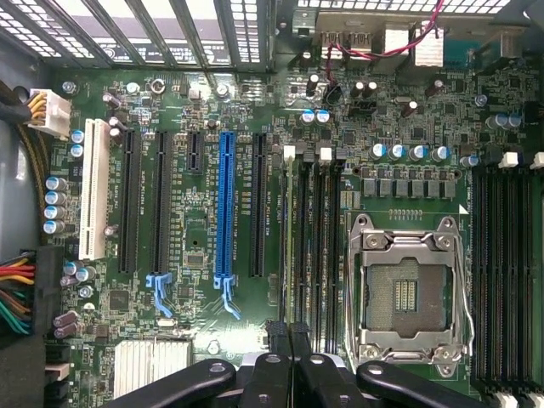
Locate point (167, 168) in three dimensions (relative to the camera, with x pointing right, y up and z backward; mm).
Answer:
(-67, 25, -214)

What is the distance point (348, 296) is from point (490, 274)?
0.307 ft

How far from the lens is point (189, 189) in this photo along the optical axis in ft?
0.71

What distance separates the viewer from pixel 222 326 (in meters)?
0.21

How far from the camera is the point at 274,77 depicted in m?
0.22

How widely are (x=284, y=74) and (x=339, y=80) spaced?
3.7 cm

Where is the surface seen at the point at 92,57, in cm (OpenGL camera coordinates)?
(-11.1, 9.3, -20.5)

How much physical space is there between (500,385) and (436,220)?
108 mm

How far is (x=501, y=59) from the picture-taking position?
0.658 ft

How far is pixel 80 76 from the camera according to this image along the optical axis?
0.22m

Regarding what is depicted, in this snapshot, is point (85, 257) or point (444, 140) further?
point (444, 140)

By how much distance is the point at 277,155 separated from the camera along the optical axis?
8.55 inches

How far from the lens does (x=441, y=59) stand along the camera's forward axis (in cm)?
19.1

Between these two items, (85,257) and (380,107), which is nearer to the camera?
(85,257)

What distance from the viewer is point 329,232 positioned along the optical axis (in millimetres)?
214

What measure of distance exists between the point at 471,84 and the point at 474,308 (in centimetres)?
14.7

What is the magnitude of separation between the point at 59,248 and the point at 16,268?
2.8 centimetres

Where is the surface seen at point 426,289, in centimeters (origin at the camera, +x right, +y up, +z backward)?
(9.9, -5.2, -21.2)

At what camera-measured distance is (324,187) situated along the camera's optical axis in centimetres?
21.5

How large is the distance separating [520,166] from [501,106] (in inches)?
1.78
